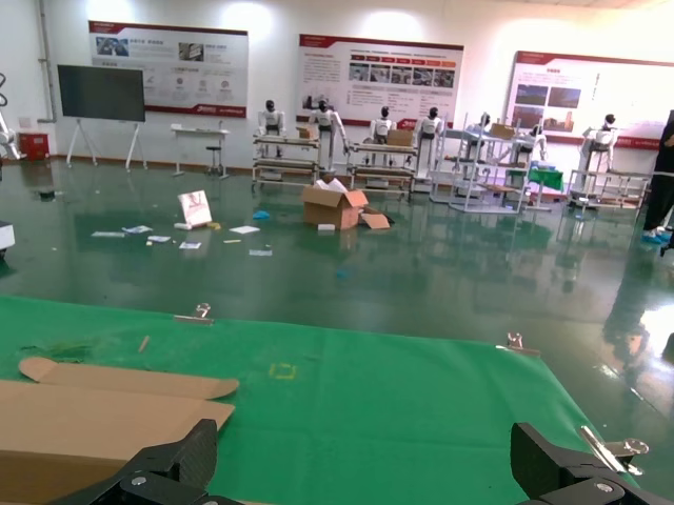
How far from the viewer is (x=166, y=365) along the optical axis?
61.9 cm

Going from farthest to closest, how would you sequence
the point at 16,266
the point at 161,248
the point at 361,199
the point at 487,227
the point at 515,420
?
the point at 487,227 > the point at 361,199 > the point at 161,248 > the point at 16,266 > the point at 515,420

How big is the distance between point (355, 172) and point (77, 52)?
15.437ft

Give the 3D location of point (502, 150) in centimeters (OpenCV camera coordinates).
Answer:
(226.1, -144.4, 568.1)

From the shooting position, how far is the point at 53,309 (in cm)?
75.4

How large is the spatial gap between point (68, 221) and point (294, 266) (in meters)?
2.255

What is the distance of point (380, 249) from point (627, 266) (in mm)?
2312

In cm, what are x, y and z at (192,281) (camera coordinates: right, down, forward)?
(-97.9, 17.5, 274.4)

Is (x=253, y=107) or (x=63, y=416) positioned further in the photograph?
(x=253, y=107)

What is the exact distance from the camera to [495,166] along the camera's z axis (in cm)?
556.9

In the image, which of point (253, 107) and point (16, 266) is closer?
point (16, 266)

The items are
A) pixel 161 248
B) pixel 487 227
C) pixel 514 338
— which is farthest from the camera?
pixel 487 227

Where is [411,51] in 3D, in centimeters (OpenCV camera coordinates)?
(106.7, -303.2, 608.2)

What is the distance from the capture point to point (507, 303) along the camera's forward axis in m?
2.849

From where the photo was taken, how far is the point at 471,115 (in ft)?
20.597

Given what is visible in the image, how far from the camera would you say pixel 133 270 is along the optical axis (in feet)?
9.281

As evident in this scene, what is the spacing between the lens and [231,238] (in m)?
3.713

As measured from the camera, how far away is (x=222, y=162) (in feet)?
22.104

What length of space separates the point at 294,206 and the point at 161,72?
11.056 feet

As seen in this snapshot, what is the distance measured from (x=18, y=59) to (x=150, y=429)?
788.4 centimetres

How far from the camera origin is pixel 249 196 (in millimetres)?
5460

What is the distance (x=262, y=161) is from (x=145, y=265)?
3.448 metres

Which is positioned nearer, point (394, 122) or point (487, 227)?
point (487, 227)
